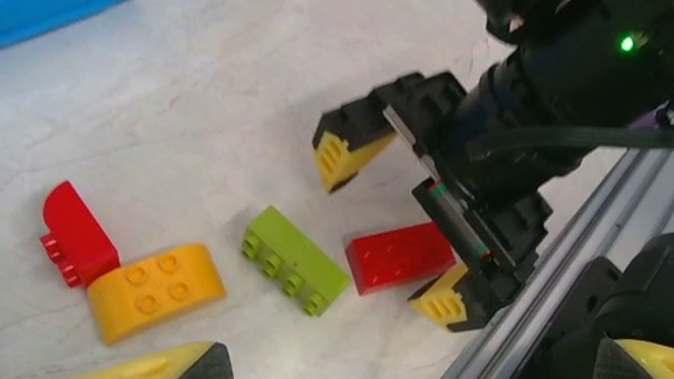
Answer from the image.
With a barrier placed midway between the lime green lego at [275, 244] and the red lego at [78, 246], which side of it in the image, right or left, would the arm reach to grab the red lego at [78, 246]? left
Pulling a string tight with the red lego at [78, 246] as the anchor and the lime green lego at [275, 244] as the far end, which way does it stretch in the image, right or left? right
